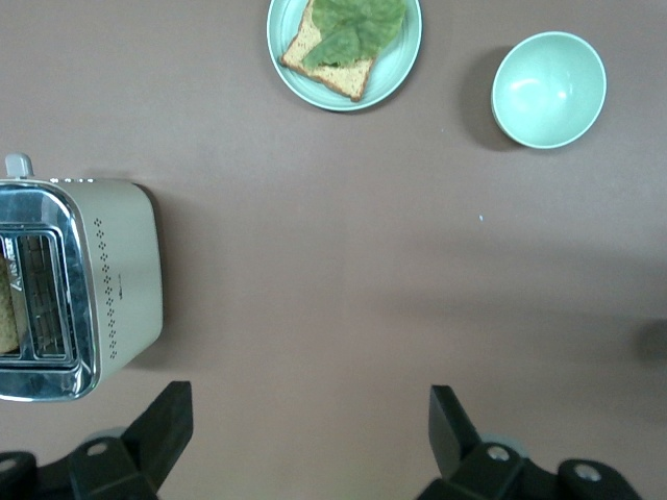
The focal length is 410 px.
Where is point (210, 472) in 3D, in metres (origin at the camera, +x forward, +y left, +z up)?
(0.668, 0.211, -0.363)

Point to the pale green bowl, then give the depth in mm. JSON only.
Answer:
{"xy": [548, 91], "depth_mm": 532}

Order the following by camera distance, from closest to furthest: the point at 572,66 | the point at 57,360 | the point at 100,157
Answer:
the point at 57,360
the point at 572,66
the point at 100,157

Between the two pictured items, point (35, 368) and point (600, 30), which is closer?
point (35, 368)

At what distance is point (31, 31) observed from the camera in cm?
56.0

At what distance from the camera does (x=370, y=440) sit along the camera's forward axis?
643 millimetres

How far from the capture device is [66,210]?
0.42 meters

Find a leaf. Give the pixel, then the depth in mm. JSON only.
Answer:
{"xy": [346, 49], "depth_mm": 502}

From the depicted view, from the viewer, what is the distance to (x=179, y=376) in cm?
64.1

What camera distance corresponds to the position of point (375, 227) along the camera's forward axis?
1.915 ft

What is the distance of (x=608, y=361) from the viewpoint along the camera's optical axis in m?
0.60

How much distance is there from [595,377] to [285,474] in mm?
511

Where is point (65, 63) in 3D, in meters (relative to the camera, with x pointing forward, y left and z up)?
(0.565, 0.383, 0.270)

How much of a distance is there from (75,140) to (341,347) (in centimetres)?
49.6

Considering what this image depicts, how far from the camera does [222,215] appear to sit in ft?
1.94

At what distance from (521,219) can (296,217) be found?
12.65 inches

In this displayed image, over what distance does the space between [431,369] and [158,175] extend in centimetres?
49.9

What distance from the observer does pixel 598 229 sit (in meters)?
0.57

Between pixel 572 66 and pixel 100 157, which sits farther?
pixel 100 157

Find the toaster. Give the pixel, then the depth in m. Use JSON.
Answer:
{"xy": [74, 288], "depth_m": 0.433}
